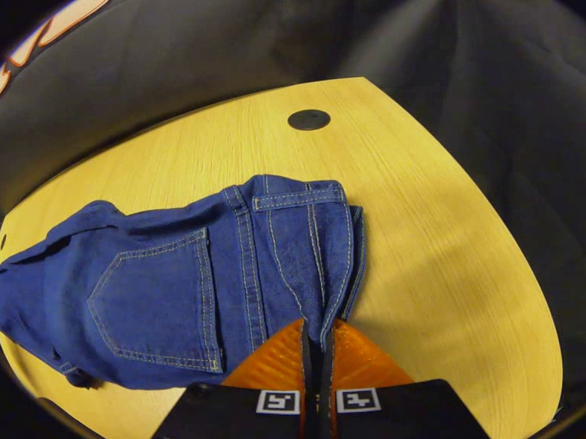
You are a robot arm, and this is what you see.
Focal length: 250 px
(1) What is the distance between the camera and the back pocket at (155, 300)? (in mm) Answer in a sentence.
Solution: From the lens, the back pocket at (155, 300) is about 163 millimetres away.
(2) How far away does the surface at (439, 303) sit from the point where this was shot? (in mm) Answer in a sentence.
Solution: The estimated depth of the surface at (439, 303) from the camera is 144 millimetres.
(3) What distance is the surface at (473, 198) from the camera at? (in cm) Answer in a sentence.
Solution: The camera is separated from the surface at (473, 198) by 19.3 centimetres.
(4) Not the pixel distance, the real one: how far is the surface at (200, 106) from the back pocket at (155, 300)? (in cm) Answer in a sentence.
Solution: The back pocket at (155, 300) lies at a distance from the surface at (200, 106) of about 34.8 centimetres.
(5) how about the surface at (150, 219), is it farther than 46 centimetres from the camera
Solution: nope
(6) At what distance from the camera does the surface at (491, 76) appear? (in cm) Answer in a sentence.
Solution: The surface at (491, 76) lies at roughly 29.4 centimetres from the camera.
